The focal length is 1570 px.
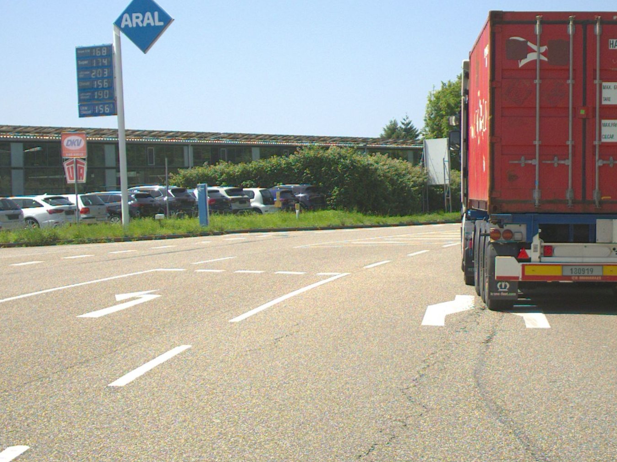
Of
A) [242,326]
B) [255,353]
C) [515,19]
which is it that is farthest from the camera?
[515,19]

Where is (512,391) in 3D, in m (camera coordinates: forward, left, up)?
(12.54, -1.63, -1.28)

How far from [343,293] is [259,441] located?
14.2 metres

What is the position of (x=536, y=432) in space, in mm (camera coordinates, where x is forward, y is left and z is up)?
(10215, -1483, -1307)

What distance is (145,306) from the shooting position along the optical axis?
2063cm

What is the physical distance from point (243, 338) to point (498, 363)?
3.12 metres

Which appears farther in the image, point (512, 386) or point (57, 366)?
point (57, 366)

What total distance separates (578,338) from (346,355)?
3.30 meters

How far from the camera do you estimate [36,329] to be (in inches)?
680

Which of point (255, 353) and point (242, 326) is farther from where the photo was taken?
point (242, 326)

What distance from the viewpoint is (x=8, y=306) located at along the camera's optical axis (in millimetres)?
20416

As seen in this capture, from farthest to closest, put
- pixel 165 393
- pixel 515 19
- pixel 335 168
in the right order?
1. pixel 335 168
2. pixel 515 19
3. pixel 165 393

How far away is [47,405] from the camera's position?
37.1ft

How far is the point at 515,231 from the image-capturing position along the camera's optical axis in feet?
65.2

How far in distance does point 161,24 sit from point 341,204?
74.3 feet

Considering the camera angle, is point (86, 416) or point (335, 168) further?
point (335, 168)

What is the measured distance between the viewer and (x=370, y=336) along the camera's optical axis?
17.1 metres

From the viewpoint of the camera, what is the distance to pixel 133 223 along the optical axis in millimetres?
53353

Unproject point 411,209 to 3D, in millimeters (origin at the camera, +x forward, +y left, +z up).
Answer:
(75717, -4971, 1025)

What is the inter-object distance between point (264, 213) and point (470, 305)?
40.4 meters

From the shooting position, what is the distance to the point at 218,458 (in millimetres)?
9082

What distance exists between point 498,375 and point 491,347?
252 cm

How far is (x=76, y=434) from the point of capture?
9.86 metres
